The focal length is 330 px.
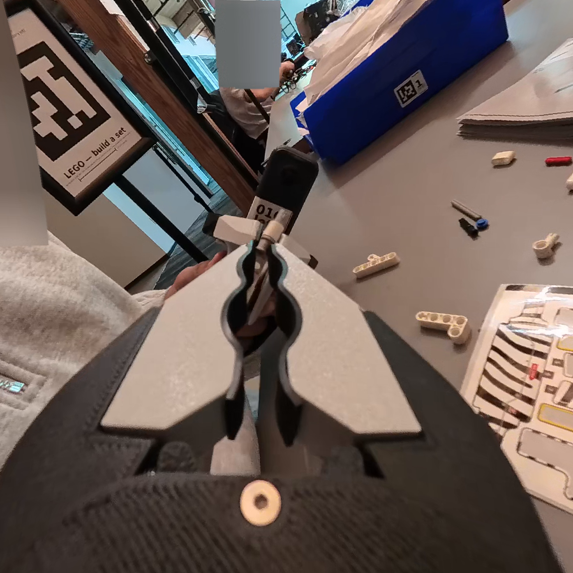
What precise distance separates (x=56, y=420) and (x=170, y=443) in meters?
0.02

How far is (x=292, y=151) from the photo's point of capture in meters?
0.28

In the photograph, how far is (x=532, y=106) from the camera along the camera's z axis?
295mm

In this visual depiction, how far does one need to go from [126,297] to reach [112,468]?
10.52 inches

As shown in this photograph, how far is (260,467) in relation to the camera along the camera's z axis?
0.23 metres

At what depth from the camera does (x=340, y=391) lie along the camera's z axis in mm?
73

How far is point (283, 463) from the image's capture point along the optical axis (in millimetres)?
221

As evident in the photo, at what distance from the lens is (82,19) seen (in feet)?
4.71

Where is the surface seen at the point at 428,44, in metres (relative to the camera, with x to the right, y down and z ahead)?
(0.184, -0.321, 0.441)

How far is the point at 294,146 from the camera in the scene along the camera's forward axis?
70.2 centimetres

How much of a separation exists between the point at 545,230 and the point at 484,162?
116mm

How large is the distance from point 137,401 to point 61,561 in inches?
1.08

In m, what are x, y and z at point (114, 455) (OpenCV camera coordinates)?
(-0.031, 0.030, 0.059)

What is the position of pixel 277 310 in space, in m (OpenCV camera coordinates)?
(-0.004, 0.008, 0.111)

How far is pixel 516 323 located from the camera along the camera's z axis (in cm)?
18.8

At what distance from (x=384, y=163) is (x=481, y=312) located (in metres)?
0.29

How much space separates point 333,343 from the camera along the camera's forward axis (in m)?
0.09
